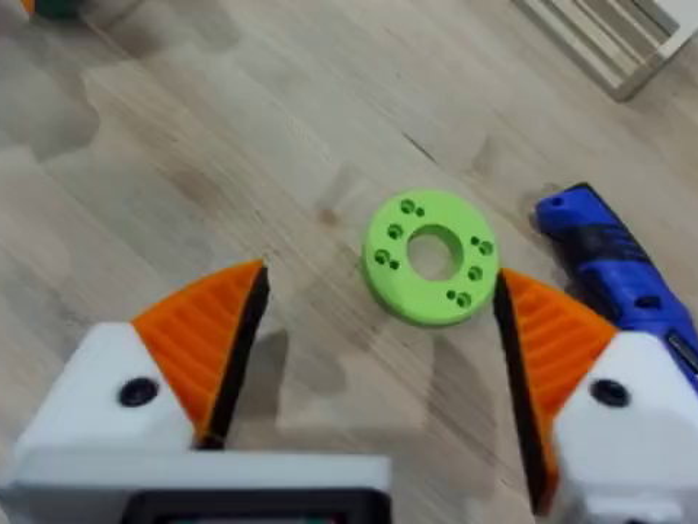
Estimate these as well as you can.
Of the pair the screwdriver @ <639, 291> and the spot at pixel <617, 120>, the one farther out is the spot at pixel <617, 120>.
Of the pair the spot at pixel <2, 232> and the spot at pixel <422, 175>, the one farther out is the spot at pixel <422, 175>.
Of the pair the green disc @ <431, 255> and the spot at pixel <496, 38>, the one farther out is the spot at pixel <496, 38>.
